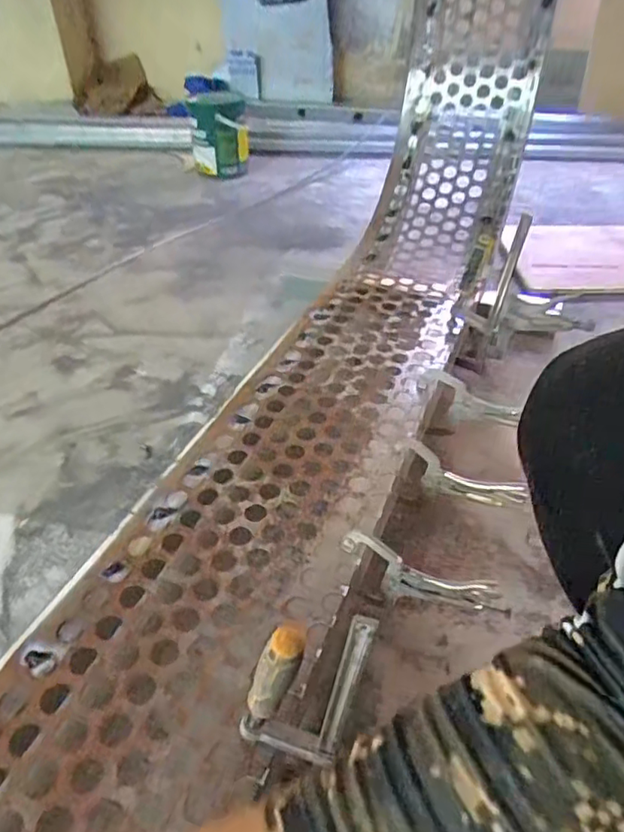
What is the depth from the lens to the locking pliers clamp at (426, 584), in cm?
56.5
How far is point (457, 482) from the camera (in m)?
0.662
